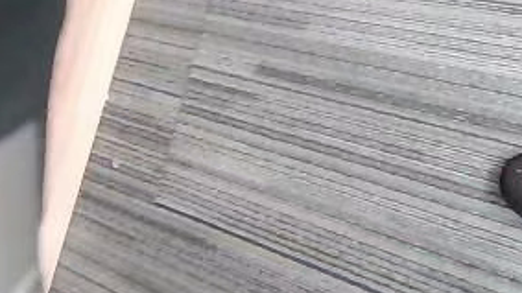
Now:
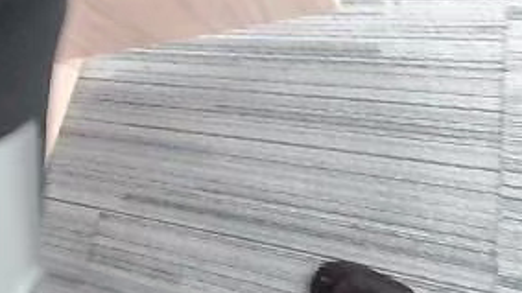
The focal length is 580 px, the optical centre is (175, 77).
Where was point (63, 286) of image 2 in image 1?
[176, 43]
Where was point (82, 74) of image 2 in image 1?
out of view
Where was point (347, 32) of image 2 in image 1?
out of view
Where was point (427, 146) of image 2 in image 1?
out of view
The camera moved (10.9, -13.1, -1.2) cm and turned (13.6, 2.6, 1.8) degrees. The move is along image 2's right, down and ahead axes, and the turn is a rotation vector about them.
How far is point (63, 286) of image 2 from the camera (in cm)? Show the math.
In image 1: (176, 43)
Lens distortion: small
Corrected for the turn = (176, 43) rotated by (-13.6, -2.6, -1.8) degrees = (150, 182)
Shift in y = 182 − 286 = -104 px
Pixels from centre = 182 − 77 = 105 px
Depth = (focal length × move down − pixels from centre × move ahead) ÷ shift = (580 × (-13.1) − 105 × (-1.2)) ÷ (-104) = (-7598 − (-126)) ÷ (-104) = -7472 ÷ (-104) = 71.8 cm
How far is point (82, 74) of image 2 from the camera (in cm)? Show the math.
In image 1: out of view, so can't triangulate
Estimated depth ≈ 87.7 cm
